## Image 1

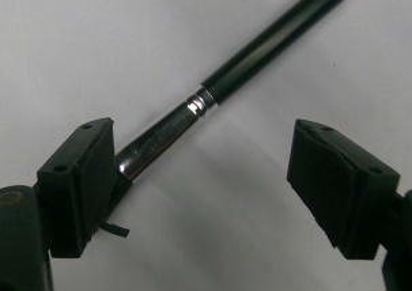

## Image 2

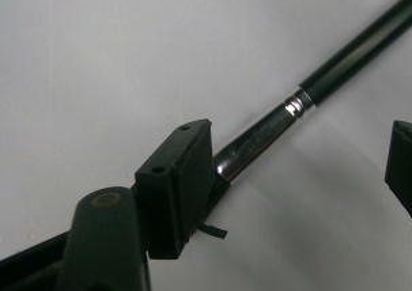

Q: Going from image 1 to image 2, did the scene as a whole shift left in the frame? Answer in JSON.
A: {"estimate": "no"}
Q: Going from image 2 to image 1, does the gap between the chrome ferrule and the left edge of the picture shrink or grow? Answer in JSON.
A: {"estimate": "shrink"}
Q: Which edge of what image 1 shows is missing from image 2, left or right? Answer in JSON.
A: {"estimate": "right"}
